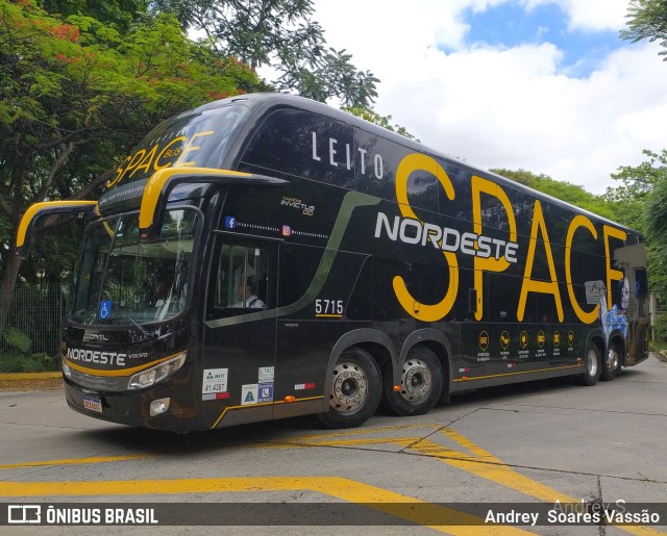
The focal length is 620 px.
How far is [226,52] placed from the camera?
2073 centimetres

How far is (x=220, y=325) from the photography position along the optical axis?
21.0 feet

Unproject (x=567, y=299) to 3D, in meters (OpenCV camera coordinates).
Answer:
(4.83, 0.65, 12.77)

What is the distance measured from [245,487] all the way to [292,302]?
239 centimetres

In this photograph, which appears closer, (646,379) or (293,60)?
(646,379)

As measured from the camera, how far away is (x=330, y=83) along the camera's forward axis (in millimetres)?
21281

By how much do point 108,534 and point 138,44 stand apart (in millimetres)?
11784

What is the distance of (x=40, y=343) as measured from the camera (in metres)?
15.9

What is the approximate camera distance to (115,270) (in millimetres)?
6809

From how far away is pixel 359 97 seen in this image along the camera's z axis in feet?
70.0

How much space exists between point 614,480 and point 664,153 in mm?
37786

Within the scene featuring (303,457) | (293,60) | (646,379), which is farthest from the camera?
(293,60)

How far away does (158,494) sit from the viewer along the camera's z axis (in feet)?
16.7

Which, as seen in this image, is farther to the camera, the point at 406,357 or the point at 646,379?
the point at 646,379

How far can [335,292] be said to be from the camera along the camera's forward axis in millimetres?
7715

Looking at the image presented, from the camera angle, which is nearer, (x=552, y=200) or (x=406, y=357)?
(x=406, y=357)

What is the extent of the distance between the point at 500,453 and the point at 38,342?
13.1m

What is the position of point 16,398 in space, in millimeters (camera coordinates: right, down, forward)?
(-6075, 2494, 11852)

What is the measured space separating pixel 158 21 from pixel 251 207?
9.19 m

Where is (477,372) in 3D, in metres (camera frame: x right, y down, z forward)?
(2.35, 1.70, 10.09)

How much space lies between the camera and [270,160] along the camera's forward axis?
23.1 feet

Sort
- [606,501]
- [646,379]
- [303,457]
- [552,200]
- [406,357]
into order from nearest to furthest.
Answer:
[606,501] < [303,457] < [406,357] < [552,200] < [646,379]

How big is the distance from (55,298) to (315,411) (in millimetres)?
11030
